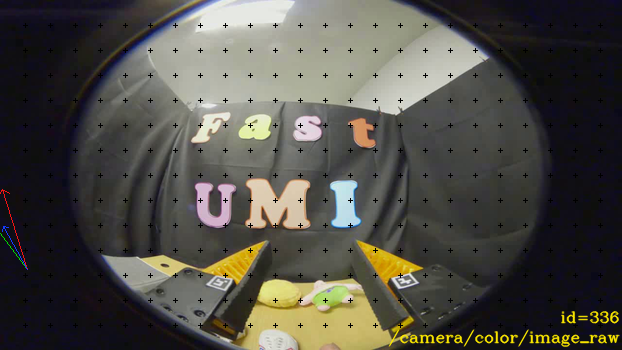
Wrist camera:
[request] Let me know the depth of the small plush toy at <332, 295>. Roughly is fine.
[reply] ~409 millimeters
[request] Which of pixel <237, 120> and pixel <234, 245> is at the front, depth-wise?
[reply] Pixel <234, 245>
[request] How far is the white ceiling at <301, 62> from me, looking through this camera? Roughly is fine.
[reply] ~1364 millimeters
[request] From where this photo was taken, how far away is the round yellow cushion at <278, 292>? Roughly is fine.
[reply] ~420 millimeters
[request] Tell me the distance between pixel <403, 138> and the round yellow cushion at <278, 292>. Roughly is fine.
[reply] ~1306 millimeters
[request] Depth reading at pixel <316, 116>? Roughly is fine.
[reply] ~1101 millimeters
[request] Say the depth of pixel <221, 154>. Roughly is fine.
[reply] ~932 millimeters
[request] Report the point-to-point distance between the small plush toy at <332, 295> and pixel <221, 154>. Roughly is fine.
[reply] ~1087 millimeters
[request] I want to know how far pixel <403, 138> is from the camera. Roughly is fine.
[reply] ~1036 millimeters
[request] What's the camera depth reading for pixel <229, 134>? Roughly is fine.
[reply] ~978 millimeters
